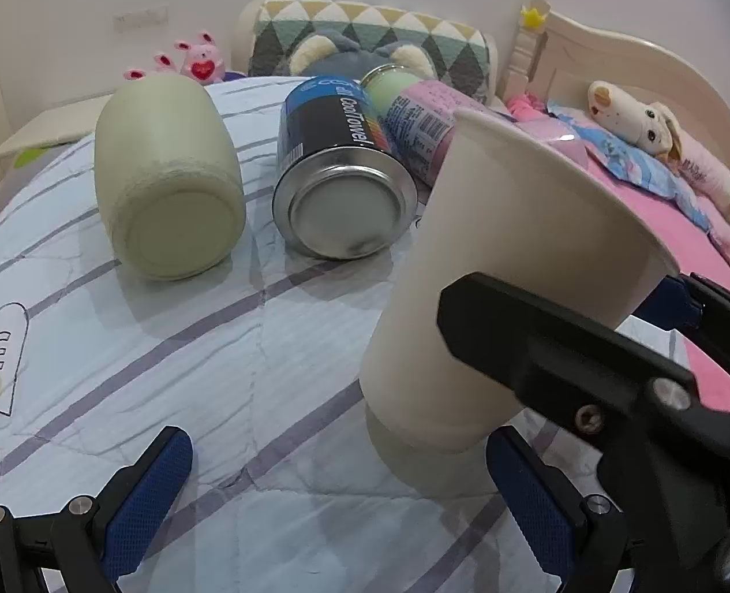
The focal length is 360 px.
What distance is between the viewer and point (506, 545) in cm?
9.4

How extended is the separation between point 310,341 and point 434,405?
0.205ft

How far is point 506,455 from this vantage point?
0.306 ft

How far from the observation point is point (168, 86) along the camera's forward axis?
0.141 meters

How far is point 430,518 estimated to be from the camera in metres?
0.099

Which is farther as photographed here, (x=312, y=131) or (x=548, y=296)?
(x=312, y=131)

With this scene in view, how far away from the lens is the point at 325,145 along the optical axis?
13.3 centimetres

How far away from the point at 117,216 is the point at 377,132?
11.3 cm

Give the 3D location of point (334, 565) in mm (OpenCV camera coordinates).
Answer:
(-8, 81, 85)

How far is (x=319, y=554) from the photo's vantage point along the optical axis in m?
0.087

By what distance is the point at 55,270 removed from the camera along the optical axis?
5.40 inches

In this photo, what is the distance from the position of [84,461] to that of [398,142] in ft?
0.769

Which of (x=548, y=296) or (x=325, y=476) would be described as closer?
(x=548, y=296)

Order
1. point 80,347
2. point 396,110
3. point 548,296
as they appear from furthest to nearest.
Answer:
point 396,110 > point 80,347 > point 548,296

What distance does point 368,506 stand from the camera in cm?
10.0

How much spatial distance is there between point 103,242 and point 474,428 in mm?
196

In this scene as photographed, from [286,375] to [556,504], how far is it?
0.099 metres

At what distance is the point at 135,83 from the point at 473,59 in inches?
38.02

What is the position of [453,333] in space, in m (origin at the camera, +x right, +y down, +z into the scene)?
(0.018, 0.007, 0.071)

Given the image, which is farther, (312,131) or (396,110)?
(396,110)

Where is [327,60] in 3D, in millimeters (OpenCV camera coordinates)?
(-77, -574, 722)

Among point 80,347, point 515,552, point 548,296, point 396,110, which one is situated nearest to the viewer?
point 548,296

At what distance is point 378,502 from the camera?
0.101 m
